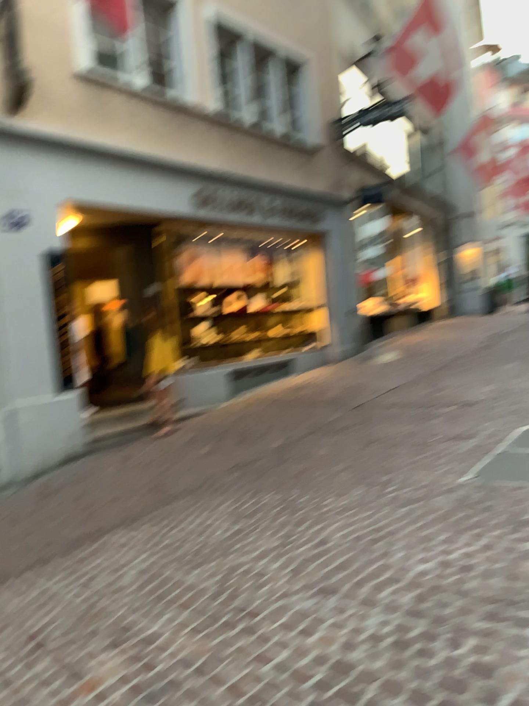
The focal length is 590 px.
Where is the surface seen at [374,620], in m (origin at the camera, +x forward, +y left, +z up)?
(2.47, -0.47, -1.16)

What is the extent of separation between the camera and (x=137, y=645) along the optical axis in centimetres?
270

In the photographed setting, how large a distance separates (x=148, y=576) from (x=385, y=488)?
5.49 feet

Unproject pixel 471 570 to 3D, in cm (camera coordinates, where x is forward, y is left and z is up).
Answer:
(270, -96, -104)

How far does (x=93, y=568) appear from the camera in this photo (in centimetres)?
379

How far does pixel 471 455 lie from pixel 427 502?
93cm

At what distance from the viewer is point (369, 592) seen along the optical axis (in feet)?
8.85

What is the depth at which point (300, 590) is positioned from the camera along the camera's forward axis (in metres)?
2.88

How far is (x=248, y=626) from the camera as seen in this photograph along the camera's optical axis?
2.65 meters

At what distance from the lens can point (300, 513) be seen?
396 centimetres

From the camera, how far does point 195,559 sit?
3568mm

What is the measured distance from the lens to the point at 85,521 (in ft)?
15.8

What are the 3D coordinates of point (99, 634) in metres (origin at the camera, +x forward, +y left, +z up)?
(2.89, 0.81, -1.42)

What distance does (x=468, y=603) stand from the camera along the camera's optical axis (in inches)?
96.4
